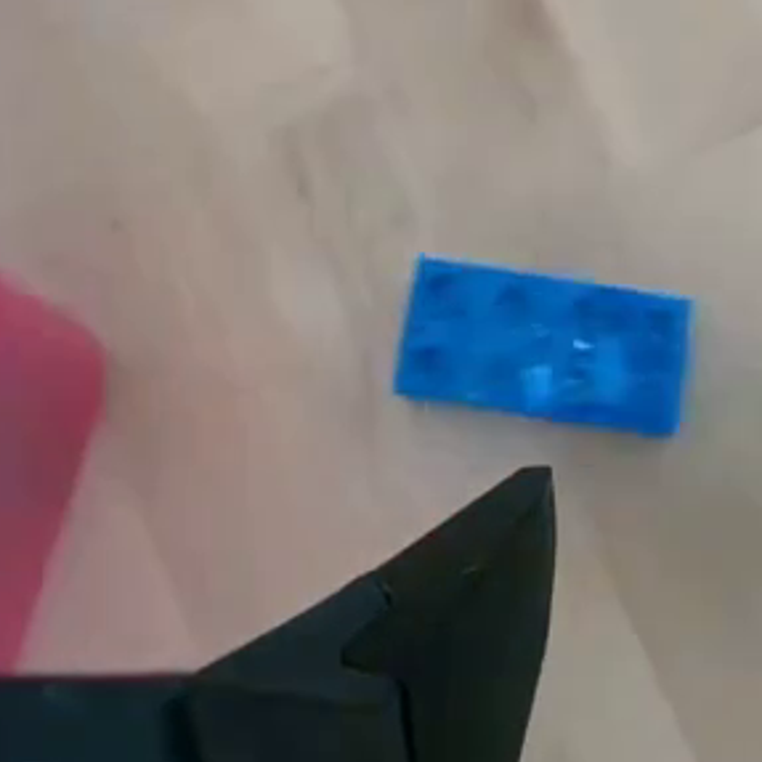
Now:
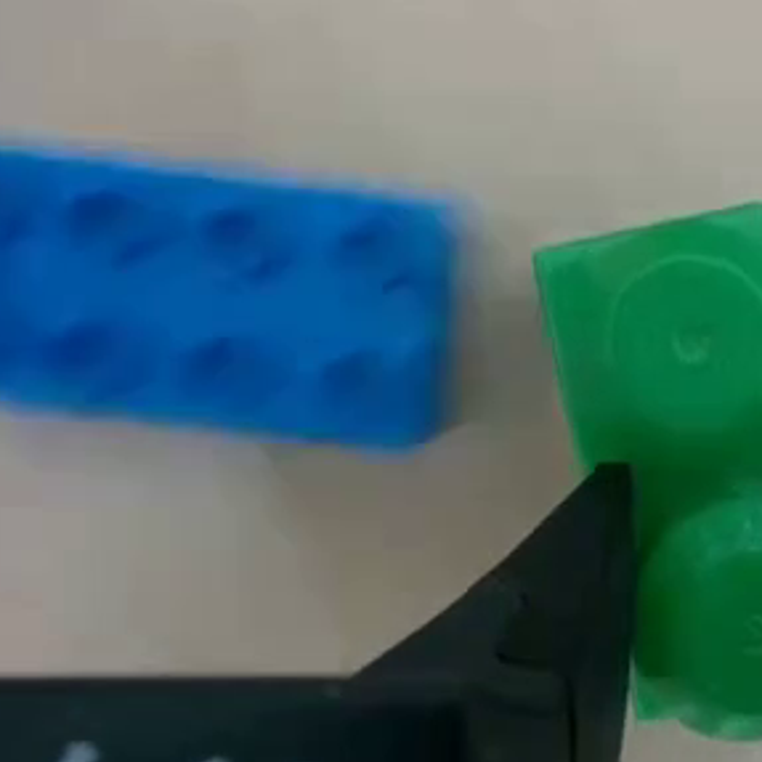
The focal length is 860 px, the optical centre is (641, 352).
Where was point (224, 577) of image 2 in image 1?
hidden
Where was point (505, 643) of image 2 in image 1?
on the gripper
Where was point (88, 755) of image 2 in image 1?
on the gripper
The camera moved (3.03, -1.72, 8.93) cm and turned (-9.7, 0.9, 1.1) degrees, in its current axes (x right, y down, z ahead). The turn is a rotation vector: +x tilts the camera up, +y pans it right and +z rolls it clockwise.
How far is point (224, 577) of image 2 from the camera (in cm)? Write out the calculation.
In image 1: hidden, so can't triangulate
Estimated depth: about 11.9 cm
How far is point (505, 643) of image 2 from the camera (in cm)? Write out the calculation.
In image 1: it moves with the camera, so can't triangulate
Estimated depth: about 6.2 cm
